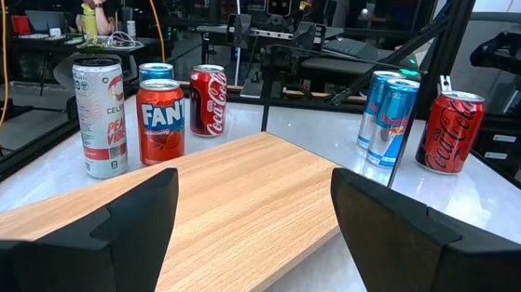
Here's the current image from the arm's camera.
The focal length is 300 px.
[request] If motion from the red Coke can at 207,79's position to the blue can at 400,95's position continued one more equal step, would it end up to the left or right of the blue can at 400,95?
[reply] right
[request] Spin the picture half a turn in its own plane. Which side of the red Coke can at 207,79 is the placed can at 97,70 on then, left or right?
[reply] right
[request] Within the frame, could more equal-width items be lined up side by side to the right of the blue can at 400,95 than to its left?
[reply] no
